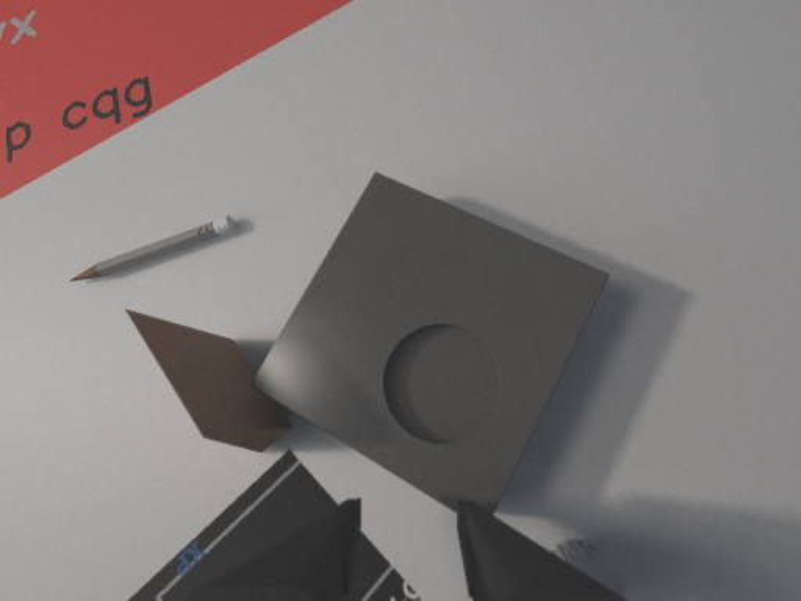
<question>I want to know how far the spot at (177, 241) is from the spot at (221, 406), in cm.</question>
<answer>10.2 centimeters.</answer>
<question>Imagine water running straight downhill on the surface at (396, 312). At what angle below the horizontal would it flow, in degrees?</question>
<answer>0°.</answer>
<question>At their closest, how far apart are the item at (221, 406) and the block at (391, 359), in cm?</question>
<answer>0.5 centimeters.</answer>
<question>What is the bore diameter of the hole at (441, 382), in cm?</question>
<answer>4.3 centimeters.</answer>
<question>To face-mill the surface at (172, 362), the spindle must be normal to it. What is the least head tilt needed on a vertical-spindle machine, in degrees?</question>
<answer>90°.</answer>
